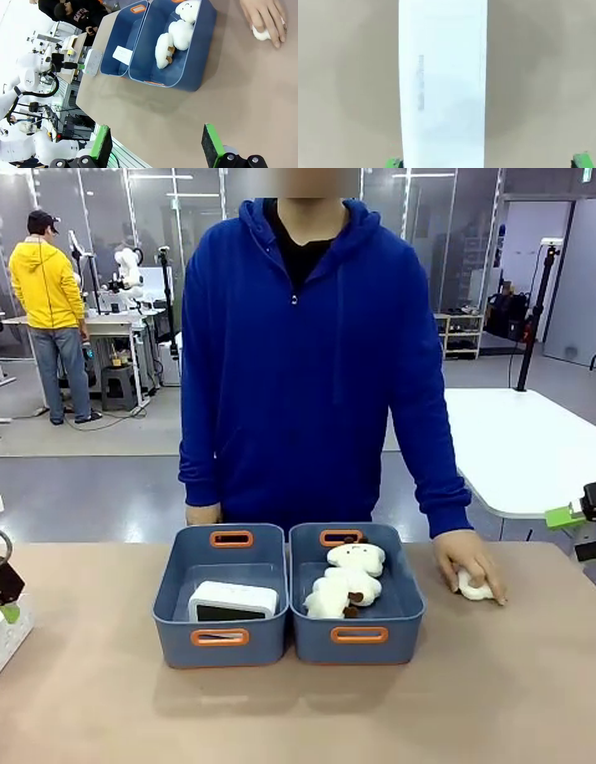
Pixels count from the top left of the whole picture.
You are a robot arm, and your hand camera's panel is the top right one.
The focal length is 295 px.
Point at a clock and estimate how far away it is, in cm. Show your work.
Pixel: (442, 73)
Opposite edges: (399, 73), (485, 73)
Apparent size = 485 - 399 = 86 px
Physical size: about 4.7 cm
Distance = focal length * physical size / apparent size = 295 * 4.7 / 86 = 16.1 cm
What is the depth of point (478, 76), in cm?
16.1
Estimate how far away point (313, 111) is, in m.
0.220
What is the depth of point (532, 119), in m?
0.243
